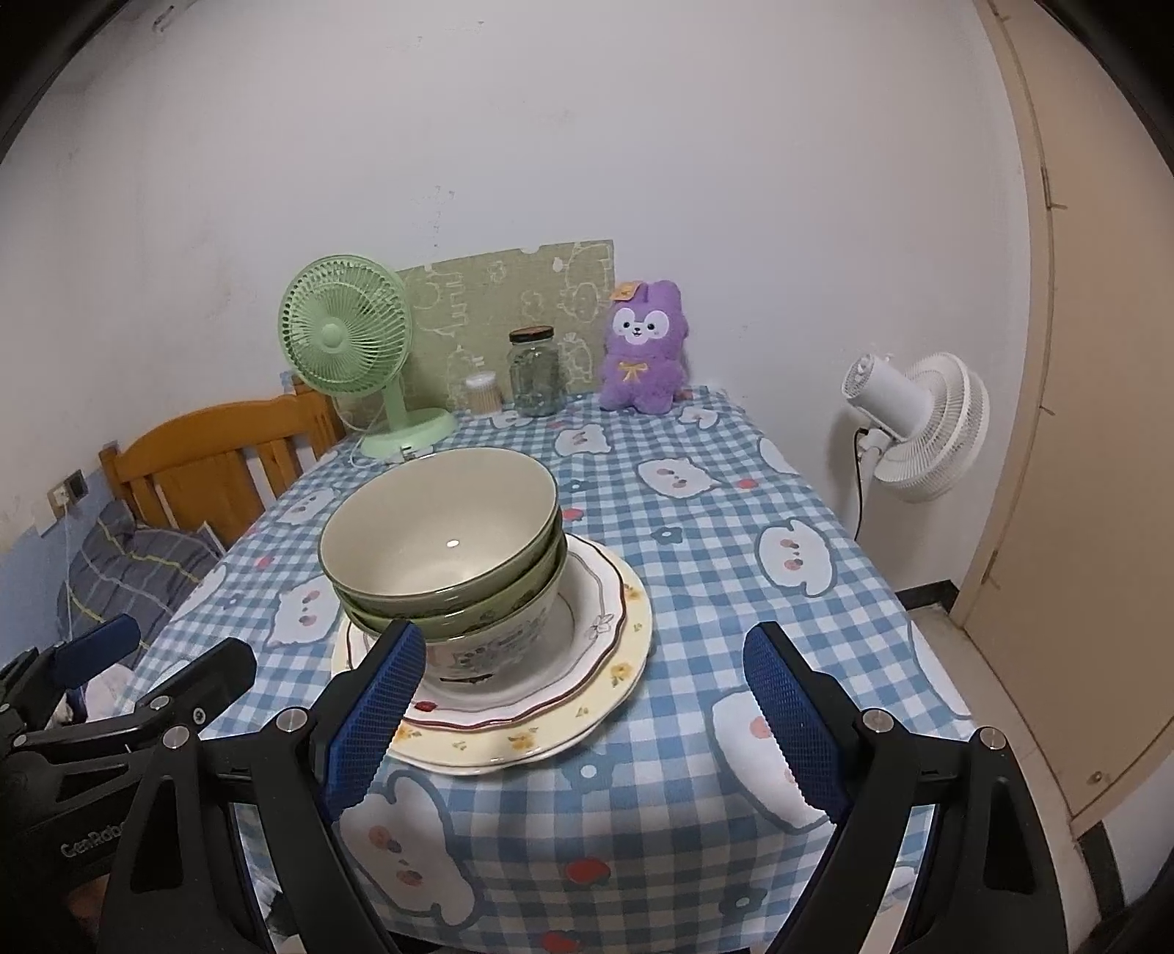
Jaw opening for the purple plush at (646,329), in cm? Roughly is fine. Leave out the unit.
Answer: 12
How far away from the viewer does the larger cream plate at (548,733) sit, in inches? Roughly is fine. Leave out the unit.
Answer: 8
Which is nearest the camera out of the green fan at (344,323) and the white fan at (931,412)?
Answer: green fan
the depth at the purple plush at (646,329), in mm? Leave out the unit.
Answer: 657
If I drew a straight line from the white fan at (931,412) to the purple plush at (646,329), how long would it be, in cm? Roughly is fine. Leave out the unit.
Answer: 51
